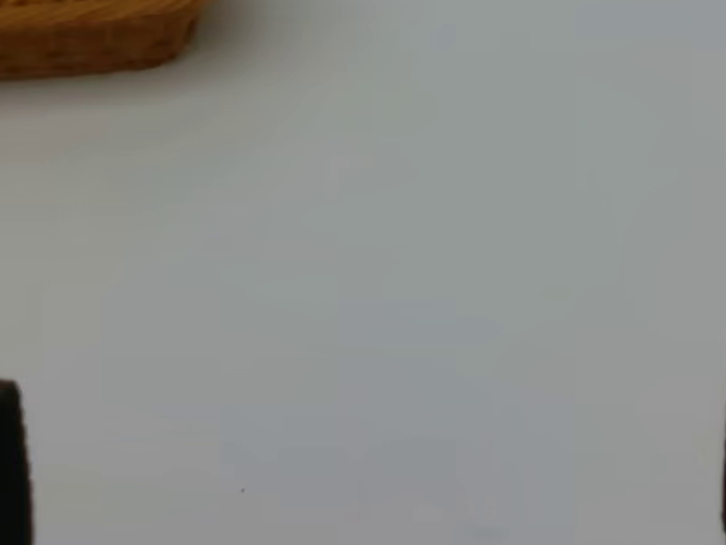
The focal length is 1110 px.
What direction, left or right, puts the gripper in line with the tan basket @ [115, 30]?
left
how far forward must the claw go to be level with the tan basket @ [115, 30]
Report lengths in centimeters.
39.7cm
